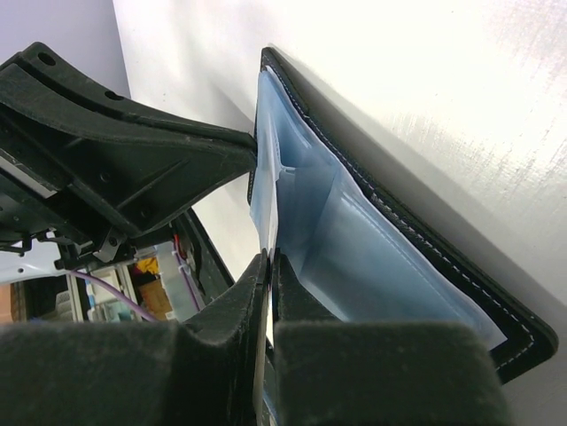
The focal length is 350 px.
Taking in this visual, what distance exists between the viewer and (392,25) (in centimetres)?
10.2

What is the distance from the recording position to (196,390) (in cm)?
4.0

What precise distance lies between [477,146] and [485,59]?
0.068 ft

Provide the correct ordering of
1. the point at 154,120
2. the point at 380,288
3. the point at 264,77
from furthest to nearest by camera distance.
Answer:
the point at 154,120 → the point at 264,77 → the point at 380,288

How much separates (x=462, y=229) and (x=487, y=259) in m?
0.011

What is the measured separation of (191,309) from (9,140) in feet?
1.693

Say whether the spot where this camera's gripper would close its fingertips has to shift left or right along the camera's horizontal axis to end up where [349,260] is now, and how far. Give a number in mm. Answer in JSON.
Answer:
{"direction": "right", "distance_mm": 32}

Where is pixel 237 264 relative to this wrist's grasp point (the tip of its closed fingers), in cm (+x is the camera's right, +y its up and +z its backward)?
(-3.6, -2.4, -15.9)

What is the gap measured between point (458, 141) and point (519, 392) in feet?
0.240

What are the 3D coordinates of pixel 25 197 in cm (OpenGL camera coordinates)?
(-12.6, 0.8, -16.6)

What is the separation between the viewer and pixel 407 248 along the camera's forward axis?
0.360 feet

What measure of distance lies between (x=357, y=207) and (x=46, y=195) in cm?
15.0

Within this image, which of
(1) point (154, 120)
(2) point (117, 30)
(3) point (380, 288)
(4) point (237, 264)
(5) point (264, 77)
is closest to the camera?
(3) point (380, 288)

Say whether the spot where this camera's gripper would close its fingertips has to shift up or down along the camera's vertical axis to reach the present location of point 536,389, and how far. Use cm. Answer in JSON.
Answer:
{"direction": "down", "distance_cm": 2.8}

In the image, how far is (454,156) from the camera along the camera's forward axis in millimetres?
96

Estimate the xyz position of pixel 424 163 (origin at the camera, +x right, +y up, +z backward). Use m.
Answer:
(0.042, 0.016, -0.105)

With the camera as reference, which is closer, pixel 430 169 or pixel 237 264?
pixel 430 169

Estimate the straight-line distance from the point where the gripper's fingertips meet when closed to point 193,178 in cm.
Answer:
7.5

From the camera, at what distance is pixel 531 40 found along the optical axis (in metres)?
0.073

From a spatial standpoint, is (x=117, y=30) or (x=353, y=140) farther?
(x=117, y=30)

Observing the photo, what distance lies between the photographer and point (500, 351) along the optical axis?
8.9 cm

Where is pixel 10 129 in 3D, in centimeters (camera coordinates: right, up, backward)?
(-12.2, 3.8, -15.2)

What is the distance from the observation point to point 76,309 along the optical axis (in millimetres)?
2254

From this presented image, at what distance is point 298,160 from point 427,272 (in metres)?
0.068

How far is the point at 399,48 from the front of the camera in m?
0.102

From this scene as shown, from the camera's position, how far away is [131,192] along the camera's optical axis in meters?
0.190

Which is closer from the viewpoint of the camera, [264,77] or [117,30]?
[264,77]
